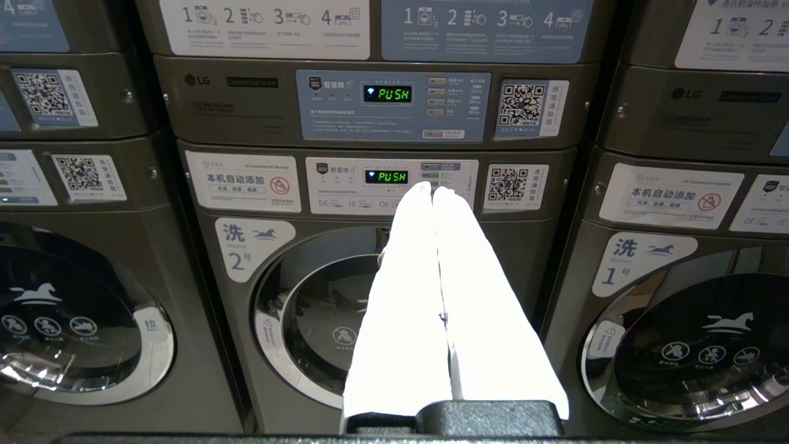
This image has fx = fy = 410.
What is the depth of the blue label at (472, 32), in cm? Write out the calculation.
True size: about 28.2 cm
Opposite edges: (381, 32), (586, 32)
Apparent size = 586 - 381 = 205 px
Distance = focal length * true size / apparent size = 410 * 28.2 / 205 = 56.4 cm
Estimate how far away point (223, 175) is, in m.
0.674
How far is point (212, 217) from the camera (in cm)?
72.1
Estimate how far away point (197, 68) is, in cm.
58.1
